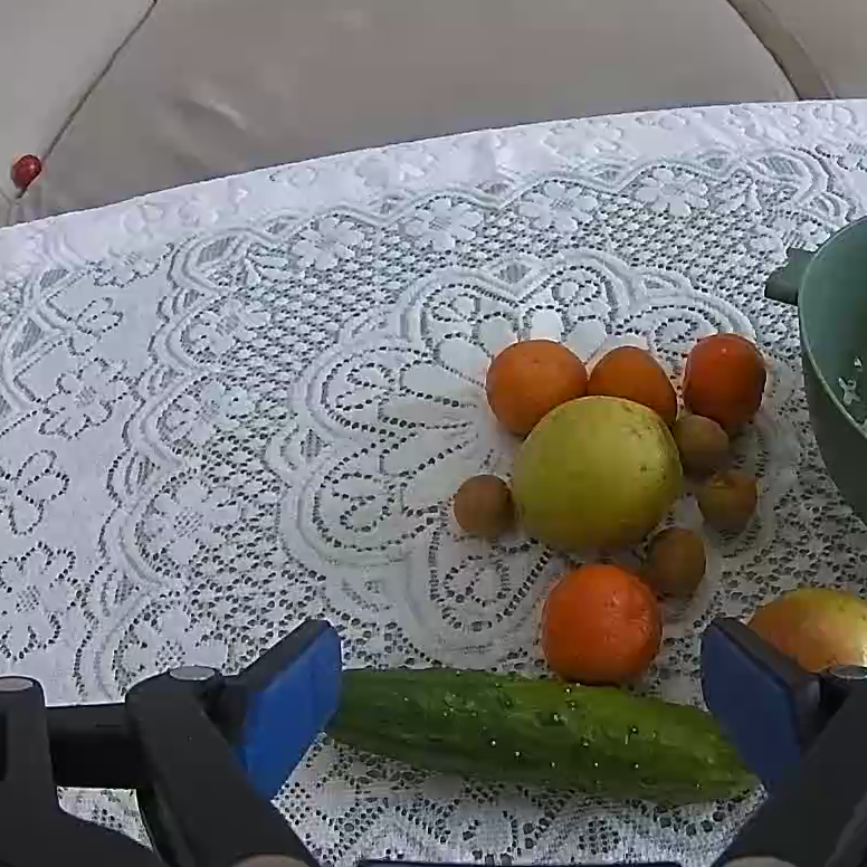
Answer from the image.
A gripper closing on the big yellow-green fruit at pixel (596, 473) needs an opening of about 6.8 centimeters.
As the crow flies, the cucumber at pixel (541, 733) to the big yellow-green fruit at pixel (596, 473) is 10.1 centimeters.
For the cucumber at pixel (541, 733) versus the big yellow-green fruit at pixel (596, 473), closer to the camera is the cucumber.
